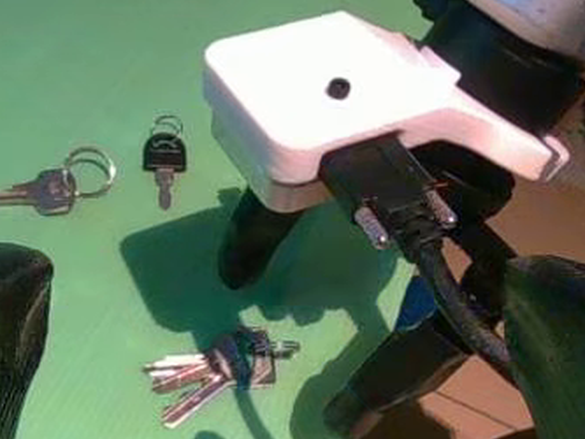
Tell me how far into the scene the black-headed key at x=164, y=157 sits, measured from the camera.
About 0.331 m
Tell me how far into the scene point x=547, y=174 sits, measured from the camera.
About 0.204 m
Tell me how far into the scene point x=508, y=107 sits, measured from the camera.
About 0.204 m
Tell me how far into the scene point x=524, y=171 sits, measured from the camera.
About 0.201 m
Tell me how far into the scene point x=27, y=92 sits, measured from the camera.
About 0.341 m
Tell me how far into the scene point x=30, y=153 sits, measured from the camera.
About 0.319 m
